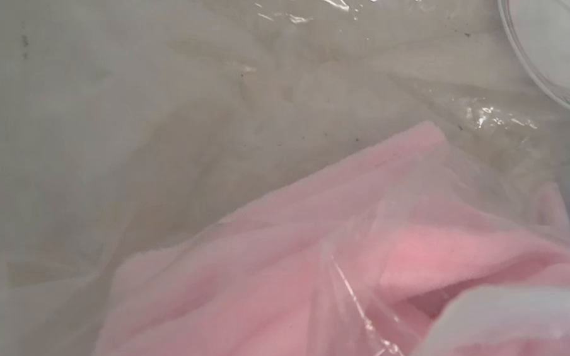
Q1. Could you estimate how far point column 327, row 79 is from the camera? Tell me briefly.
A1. Point column 327, row 79 has a depth from the camera of 27.9 cm.

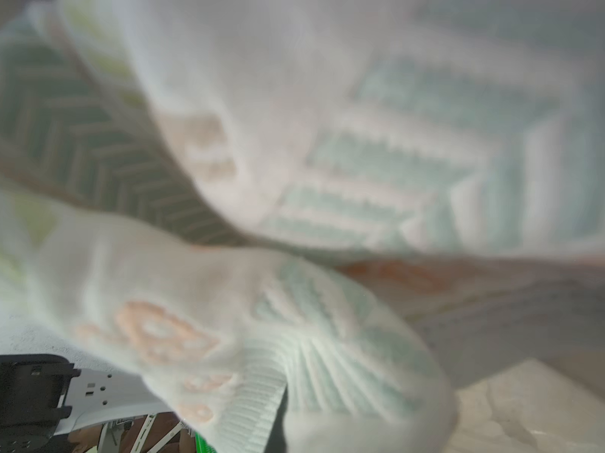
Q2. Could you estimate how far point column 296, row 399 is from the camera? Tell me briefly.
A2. Point column 296, row 399 has a depth from the camera of 7.2 cm.

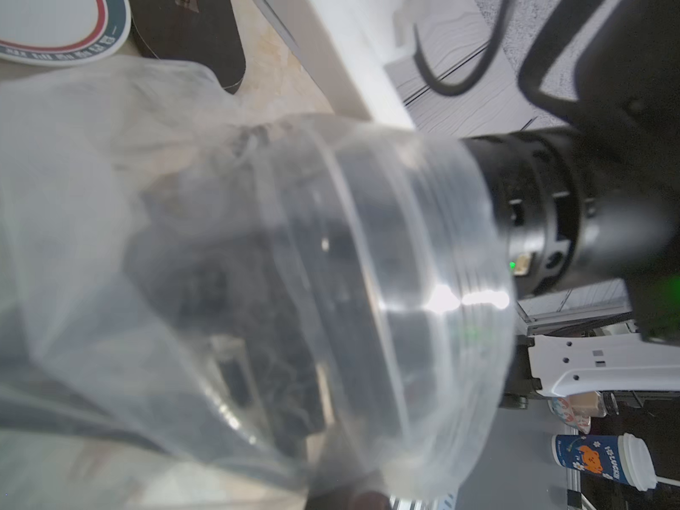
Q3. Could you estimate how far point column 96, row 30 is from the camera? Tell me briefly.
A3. Point column 96, row 30 has a depth from the camera of 26.4 cm.

